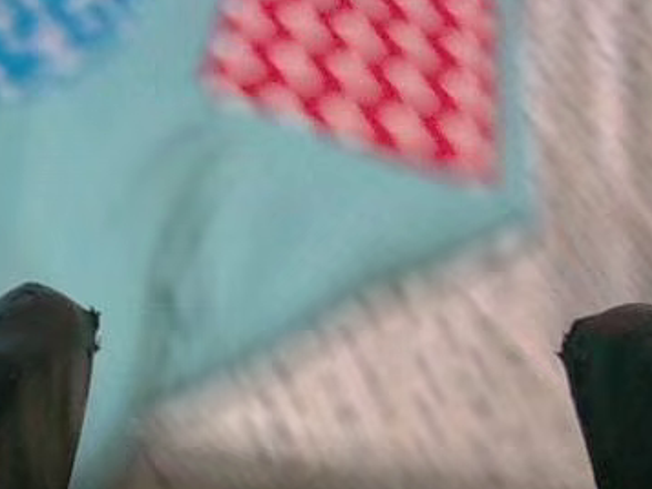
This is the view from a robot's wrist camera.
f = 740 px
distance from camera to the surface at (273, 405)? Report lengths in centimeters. About 24.7cm.
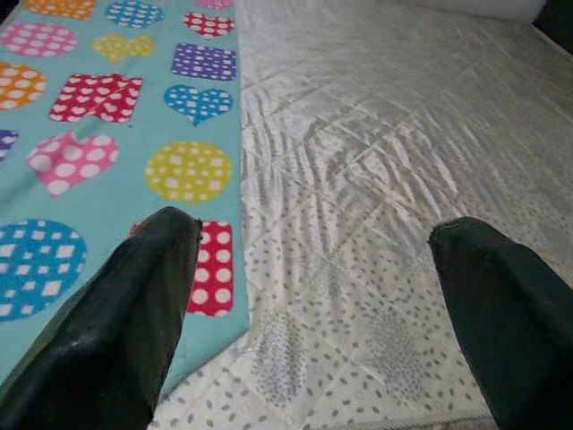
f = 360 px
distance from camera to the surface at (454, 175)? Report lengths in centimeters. About 70.3cm.
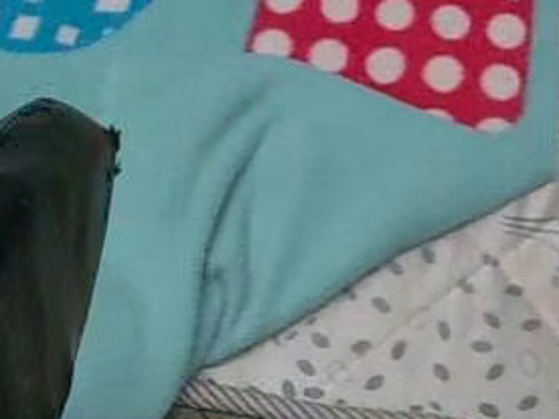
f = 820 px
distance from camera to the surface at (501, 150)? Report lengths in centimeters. About 37.4cm.
